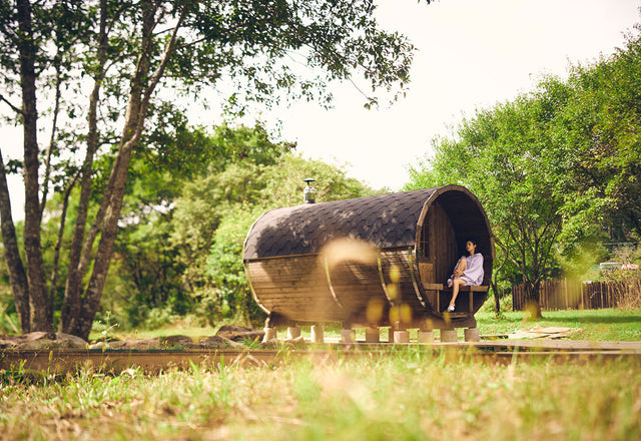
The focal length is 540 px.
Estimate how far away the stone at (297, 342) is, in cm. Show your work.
Opposite edges: (284, 343), (307, 343)
Real span ≈ 31.1 cm
Span in the image = 307 - 284 = 23 px
Distance from the camera = focal length × real span / span in the image = 540 × 31.1 / 23 = 730.2 cm
